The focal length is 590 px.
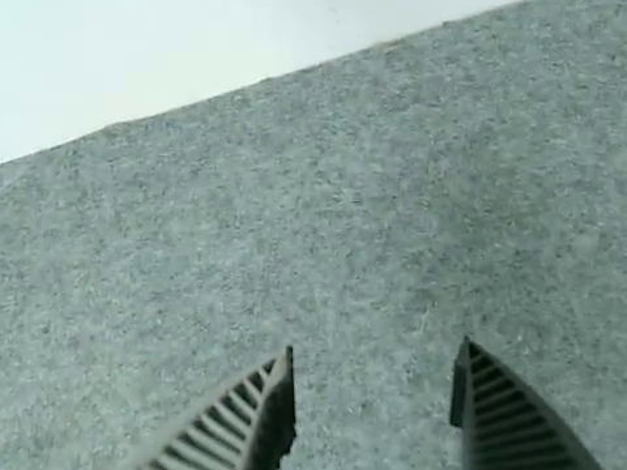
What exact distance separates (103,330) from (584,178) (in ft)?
0.959

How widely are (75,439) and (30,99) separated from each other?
20.0 cm

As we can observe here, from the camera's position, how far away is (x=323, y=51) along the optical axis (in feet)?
1.283

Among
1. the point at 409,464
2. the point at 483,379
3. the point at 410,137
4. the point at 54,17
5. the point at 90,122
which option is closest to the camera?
the point at 483,379

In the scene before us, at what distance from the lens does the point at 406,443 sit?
0.296m

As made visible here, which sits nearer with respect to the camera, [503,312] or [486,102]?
[503,312]

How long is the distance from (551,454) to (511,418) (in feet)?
0.035

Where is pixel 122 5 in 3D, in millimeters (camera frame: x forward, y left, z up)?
(327, 101, 121)

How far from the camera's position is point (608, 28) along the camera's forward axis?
37.1cm

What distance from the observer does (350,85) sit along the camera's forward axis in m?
0.387

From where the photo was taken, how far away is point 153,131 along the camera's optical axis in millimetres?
397

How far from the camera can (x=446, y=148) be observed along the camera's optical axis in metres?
0.358

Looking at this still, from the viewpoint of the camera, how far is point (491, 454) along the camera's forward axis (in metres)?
0.089

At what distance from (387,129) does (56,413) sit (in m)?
0.253

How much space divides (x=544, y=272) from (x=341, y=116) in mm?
157

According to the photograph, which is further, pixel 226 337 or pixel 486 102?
pixel 486 102

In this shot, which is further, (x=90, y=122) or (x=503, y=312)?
(x=90, y=122)

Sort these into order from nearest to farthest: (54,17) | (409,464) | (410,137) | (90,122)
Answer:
(409,464), (54,17), (410,137), (90,122)

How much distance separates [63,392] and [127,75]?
190 mm

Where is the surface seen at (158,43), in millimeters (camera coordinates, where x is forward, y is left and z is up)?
(355, 89, 111)

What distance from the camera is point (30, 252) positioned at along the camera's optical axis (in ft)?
1.234

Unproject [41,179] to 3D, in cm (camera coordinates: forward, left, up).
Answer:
(39.6, 17.5, 3.5)

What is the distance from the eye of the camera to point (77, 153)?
0.400 meters
